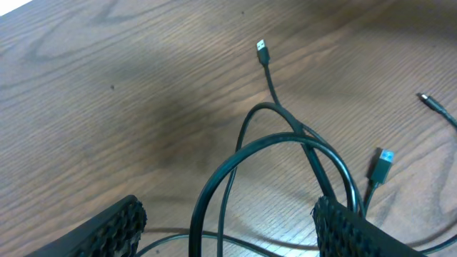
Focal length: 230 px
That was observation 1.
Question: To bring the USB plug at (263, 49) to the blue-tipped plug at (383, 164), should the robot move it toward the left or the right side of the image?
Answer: right

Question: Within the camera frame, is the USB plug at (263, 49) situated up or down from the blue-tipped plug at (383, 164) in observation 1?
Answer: up

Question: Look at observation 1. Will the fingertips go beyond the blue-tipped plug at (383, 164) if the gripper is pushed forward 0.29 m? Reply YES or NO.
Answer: YES

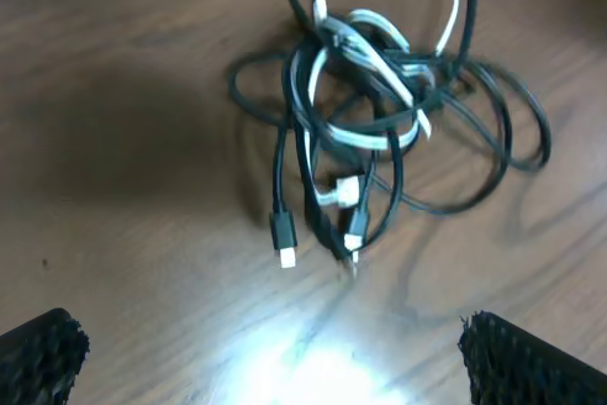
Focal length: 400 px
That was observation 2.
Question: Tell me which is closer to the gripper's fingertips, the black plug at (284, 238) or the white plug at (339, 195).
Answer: black plug

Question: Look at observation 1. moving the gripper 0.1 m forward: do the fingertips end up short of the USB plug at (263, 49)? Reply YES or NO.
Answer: YES

